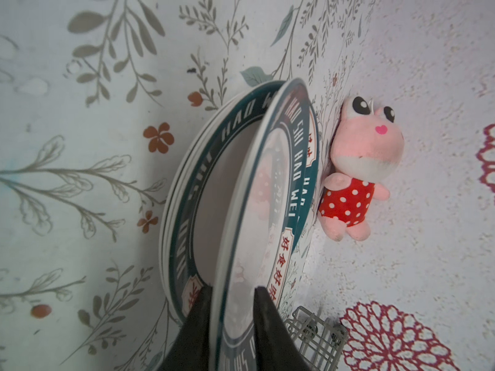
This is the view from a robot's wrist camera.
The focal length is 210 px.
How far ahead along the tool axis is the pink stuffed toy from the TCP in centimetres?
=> 21.3 centimetres
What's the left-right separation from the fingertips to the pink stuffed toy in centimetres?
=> right 18.7 centimetres
